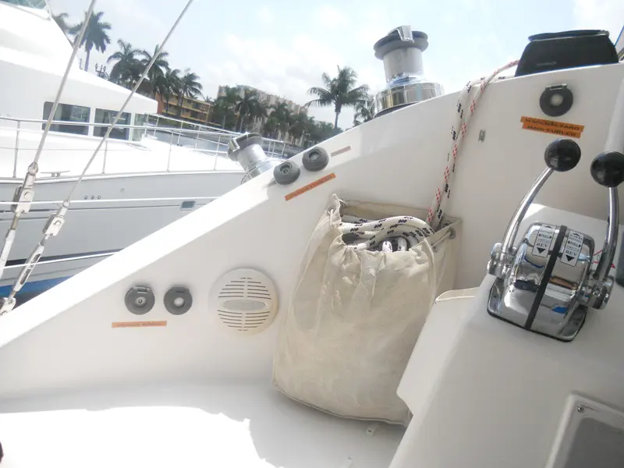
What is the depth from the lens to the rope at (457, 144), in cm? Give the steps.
Edge pixels: (512, 61), (430, 226)
Physical span parallel to the image plane ≈ 42.8 cm
Span in the image = √((512 − 430)² + (226 − 61)²) = 184 px
Focal length ≈ 490 px
Depth = focal length × physical span / span in the image = 490 × 42.8 / 184 = 114.0 cm
